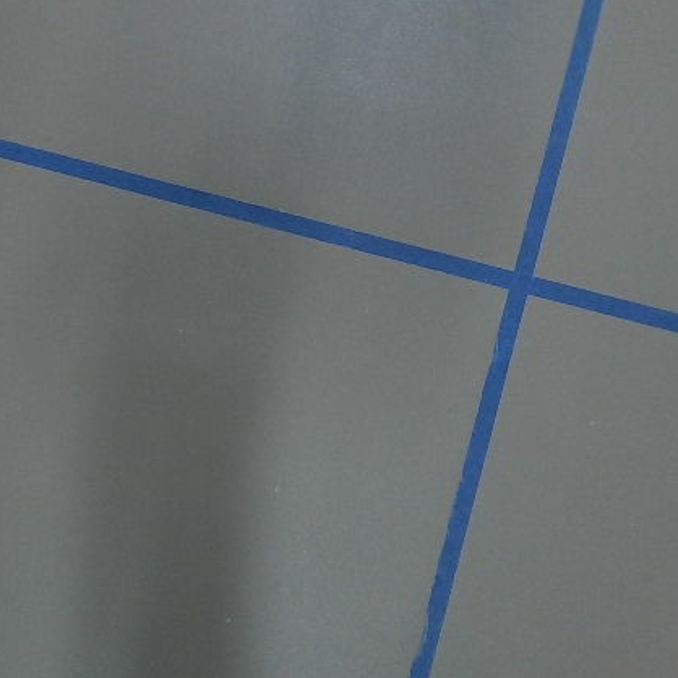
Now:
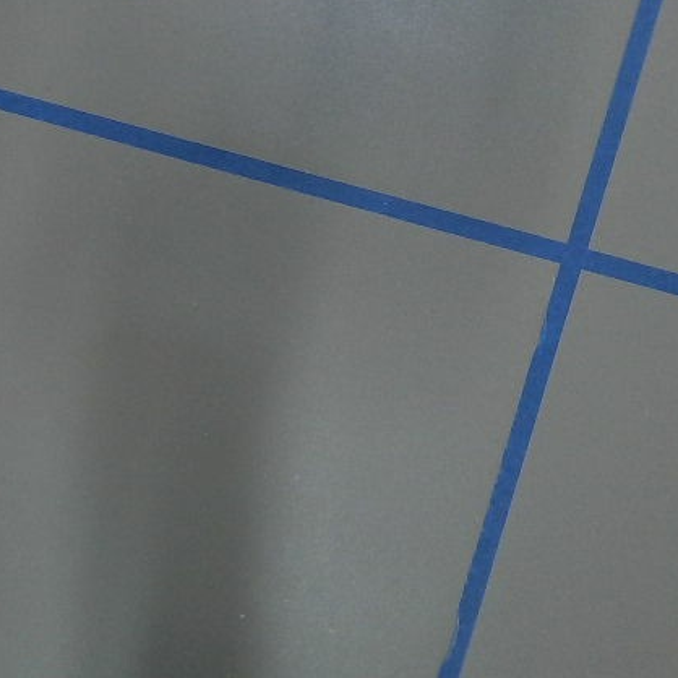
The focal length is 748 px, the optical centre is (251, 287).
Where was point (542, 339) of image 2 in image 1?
[495, 358]
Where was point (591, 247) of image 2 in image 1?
[535, 274]
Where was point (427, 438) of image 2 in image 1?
[394, 450]
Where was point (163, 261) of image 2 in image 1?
[152, 293]
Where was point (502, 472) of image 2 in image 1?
[463, 480]
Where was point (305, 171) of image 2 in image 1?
[280, 210]
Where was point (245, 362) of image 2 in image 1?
[228, 383]
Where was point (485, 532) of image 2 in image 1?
[450, 536]
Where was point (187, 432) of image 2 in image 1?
[176, 448]
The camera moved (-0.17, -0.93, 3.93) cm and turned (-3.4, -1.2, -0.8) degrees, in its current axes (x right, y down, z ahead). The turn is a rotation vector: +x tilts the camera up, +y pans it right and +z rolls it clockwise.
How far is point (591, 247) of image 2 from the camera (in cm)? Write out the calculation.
Match in image 1: (535, 274)
Lens distortion: small
Corrected for the turn = (535, 274) rotated by (3.4, 1.2, 0.8) degrees = (554, 233)
Disparity in x = 554 - 591 = -37 px
Pixels from centre = 554 - 251 = 303 px
Depth = (focal length * move right - pixels from centre * move ahead) / disparity = (748 * (-0.17) - 303 * 3.93) / (-37) = (-127.16 - 1190.79) / (-37) = -1317.95 / (-37) = 35.6 cm
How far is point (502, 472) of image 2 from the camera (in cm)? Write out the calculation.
Match in image 1: (463, 480)
Lens distortion: small
Corrected for the turn = (463, 480) rotated by (3.4, 1.2, 0.8) degrees = (475, 437)
Disparity in y = 437 - 472 = -35 px
Pixels from centre = 437 - 287 = 150 px
Depth = (focal length * move down - pixels from centre * move ahead) / disparity = (748 * (-0.93) - 150 * 3.93) / (-35) = (-695.64 - 589.5) / (-35) = -1285.14 / (-35) = 36.7 cm
